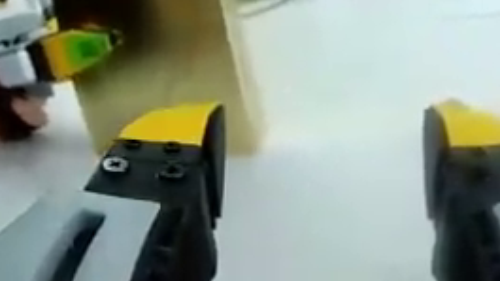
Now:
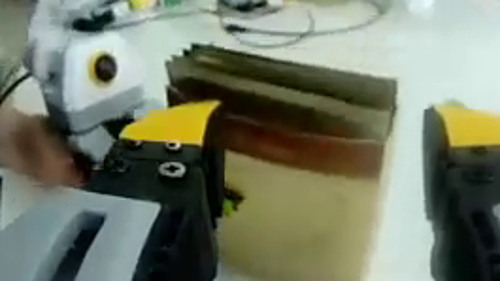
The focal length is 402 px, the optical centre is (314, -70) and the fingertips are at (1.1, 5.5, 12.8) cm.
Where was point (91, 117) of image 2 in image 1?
out of view
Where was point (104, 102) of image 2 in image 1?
[5, 20]
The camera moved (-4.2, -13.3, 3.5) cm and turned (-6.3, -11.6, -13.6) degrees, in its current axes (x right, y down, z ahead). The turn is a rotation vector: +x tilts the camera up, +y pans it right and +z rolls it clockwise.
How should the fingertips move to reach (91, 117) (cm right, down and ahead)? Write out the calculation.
Same point in image 1: out of view, so can't triangulate
Depth by eye ≈ 23.0 cm
Right of the camera ≈ -15.9 cm
Down from the camera ≈ 13.3 cm
From the fingertips = (right, down, depth) − fingertips = (-15.9, 13.3, 23.0) − (1.1, 5.5, 12.8) = (-17.0, 7.8, 10.2) cm
If I closed now, would that point be between the fingertips? no
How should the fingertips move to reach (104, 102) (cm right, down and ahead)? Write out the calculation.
Same point in image 1: (5, 20)
Lens distortion: too large to triangulate
Depth by eye ≈ 24.3 cm
Right of the camera ≈ -15.3 cm
Down from the camera ≈ 12.6 cm
From the fingertips = (right, down, depth) − fingertips = (-15.3, 12.6, 24.3) − (1.1, 5.5, 12.8) = (-16.4, 7.1, 11.5) cm
If I closed now, would that point be between the fingertips? no
